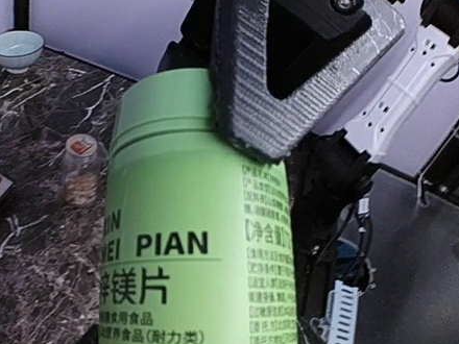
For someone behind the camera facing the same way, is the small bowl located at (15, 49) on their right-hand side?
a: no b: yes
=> a: no
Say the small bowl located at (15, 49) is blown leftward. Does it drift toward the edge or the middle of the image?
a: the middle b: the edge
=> b: the edge
